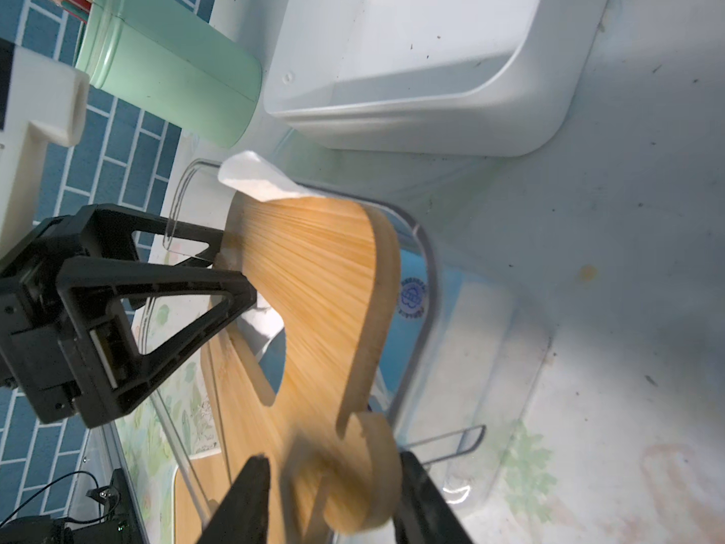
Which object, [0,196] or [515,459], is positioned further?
[515,459]

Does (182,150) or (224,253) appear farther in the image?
(182,150)

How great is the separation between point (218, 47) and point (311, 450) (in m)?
0.383

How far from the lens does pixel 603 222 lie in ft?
0.522

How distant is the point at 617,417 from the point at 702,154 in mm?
97

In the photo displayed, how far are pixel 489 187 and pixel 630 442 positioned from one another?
0.388 ft

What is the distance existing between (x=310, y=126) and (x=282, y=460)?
19.3 cm

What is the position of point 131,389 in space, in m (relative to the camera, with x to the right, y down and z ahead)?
(-0.109, 0.051, 0.148)

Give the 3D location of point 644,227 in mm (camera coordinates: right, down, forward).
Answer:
(110, -17, 150)

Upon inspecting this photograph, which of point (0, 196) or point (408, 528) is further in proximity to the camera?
point (0, 196)

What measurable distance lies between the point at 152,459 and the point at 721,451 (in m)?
0.532

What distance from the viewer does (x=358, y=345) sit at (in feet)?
0.255

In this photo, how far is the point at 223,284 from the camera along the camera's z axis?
16.2 centimetres

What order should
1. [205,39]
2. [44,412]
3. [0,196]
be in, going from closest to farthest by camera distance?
1. [0,196]
2. [44,412]
3. [205,39]

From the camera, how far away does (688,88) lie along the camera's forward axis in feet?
0.490

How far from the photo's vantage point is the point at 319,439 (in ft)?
0.271

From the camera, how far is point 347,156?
0.270 meters

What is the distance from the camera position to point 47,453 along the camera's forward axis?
0.561 metres

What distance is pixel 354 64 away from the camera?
0.282m

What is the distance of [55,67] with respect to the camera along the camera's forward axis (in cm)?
12.2

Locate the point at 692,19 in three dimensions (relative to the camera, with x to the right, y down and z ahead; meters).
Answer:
(0.128, -0.093, 0.152)

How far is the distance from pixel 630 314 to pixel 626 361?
0.056ft

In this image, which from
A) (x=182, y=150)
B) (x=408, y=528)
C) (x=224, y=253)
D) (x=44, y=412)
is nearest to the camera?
(x=408, y=528)
